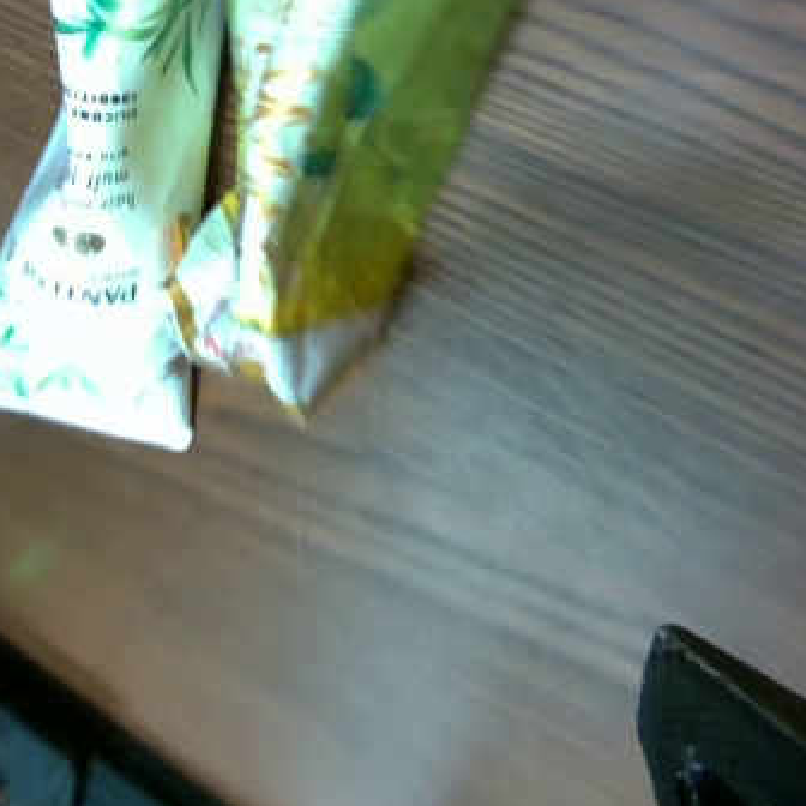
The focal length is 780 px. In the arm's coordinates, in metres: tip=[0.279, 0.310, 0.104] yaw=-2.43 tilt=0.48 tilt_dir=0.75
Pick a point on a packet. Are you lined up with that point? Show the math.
Packet: at (68, 351)
Going straight down, the gripper lands at: (530, 347)
Gap right in the picture ≈ -0.113 m
Gap up in the picture ≈ -0.010 m
Picture right, in the arm's axes = (cos(yaw), sin(yaw)) = (cos(-2.43), sin(-2.43)) = (-0.757, -0.653)
Picture up, in the arm's axes = (-sin(yaw), cos(yaw)) = (0.653, -0.757)
Move = gap right × picture right + gap up × picture up = -0.113 × (-0.757, -0.653) + (-0.010) × (0.653, -0.757) = (0.079, 0.081) m
Target = tip + move = (0.279, 0.310) + (0.079, 0.081) = (0.358, 0.391) m
Distance to move = √(0.079² + 0.081²) = 0.113 m
Lined up (within 0.02 m)? 0.113 ≥ 0.02, so no
